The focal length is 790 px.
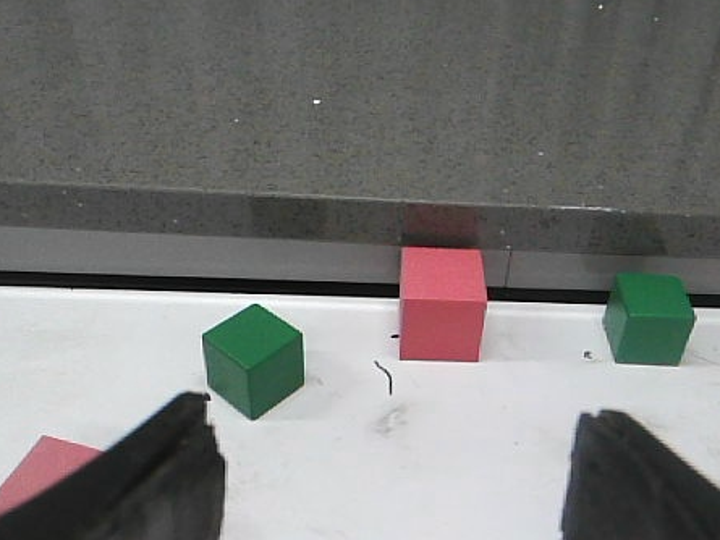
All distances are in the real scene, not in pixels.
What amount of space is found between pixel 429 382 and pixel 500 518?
0.12m

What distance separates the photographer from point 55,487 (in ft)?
0.28

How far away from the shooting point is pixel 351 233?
0.60 meters

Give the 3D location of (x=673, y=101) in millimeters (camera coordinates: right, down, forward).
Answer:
(288, -155, 717)

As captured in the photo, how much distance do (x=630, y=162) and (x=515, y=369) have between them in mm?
196

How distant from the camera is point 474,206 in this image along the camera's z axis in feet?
1.89

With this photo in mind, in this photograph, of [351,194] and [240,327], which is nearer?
[240,327]

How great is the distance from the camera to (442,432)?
52.8 cm

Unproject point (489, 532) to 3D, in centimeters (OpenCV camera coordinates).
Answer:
(7.7, 15.6, 46.8)

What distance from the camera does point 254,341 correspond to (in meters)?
0.53

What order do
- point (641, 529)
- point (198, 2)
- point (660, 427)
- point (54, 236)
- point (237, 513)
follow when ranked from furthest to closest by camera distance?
point (198, 2) > point (54, 236) > point (660, 427) > point (237, 513) > point (641, 529)

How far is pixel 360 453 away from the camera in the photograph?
514 mm

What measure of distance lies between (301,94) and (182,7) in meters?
0.24

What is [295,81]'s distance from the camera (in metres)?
0.72

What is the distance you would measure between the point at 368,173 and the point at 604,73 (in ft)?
0.99

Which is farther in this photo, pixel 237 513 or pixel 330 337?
pixel 330 337

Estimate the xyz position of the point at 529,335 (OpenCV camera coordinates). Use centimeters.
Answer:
(13.1, 5.0, 60.3)

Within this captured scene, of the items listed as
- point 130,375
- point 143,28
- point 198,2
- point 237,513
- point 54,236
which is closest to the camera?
point 237,513

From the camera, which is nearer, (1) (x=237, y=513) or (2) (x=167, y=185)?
(1) (x=237, y=513)

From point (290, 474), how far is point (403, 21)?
53.2 centimetres

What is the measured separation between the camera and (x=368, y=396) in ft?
1.82

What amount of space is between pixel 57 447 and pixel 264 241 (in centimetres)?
22.6

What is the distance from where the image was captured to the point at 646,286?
0.57 meters
